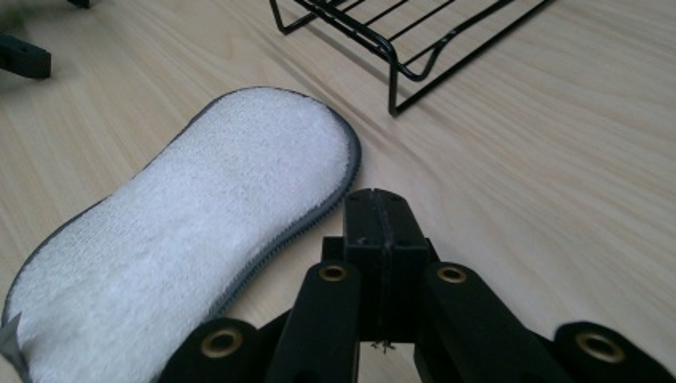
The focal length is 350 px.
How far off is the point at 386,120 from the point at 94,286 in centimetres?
15.3

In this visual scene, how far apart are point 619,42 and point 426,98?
0.391 feet

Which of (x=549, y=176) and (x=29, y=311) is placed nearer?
(x=29, y=311)

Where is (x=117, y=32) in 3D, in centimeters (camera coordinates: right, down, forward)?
(-16.5, -11.9, 25.7)

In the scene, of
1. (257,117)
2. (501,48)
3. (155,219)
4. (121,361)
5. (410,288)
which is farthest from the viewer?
(501,48)

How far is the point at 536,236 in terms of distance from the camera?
14.8 cm

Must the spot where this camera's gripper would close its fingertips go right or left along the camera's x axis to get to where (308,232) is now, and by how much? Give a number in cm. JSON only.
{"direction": "left", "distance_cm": 2.2}

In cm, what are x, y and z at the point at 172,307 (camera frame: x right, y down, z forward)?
(-6.3, 4.4, 13.2)

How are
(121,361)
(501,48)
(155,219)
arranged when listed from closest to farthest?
1. (121,361)
2. (155,219)
3. (501,48)

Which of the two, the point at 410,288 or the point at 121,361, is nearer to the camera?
the point at 410,288

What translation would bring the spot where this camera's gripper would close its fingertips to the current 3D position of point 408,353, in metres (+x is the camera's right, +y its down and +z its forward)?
(0.018, 0.054, 0.017)

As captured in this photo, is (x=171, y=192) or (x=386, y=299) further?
(x=171, y=192)

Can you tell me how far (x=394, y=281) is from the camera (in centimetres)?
7.6

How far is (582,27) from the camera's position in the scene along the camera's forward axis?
0.686 feet

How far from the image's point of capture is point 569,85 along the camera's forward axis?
7.39 inches

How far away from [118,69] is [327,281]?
0.24 meters

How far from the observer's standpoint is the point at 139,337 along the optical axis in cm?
12.7

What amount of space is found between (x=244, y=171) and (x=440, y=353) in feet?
0.40

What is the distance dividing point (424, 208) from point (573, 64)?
0.420 feet

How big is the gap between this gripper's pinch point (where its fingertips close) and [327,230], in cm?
5.1

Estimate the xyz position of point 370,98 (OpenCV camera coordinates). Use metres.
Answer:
(0.019, -0.053, 0.198)

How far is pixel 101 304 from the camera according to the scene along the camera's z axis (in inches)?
5.19

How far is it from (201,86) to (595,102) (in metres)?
0.22

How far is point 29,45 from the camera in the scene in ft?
0.72

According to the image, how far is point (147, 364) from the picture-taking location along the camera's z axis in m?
0.12

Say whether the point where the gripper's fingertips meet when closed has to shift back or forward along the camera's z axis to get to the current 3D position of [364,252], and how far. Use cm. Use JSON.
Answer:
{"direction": "back", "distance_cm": 3.7}

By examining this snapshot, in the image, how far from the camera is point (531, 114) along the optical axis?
18.1 cm
